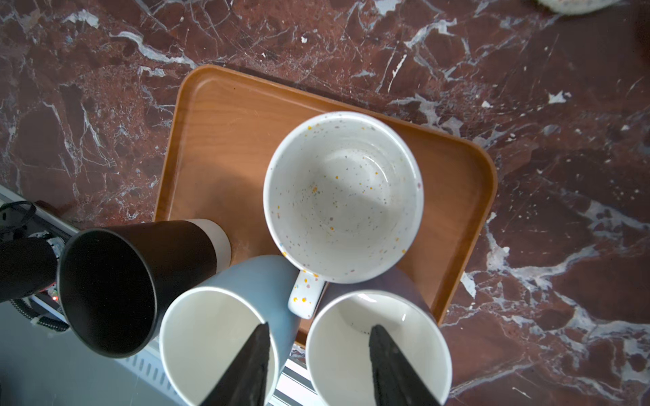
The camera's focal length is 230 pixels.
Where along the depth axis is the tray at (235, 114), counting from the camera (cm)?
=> Approx. 23.7 centimetres.
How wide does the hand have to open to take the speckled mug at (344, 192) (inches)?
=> Approx. 3.5 inches.
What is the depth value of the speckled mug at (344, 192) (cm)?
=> Approx. 21.3 centimetres.
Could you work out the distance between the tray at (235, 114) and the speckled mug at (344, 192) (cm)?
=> Approx. 13.5 centimetres.
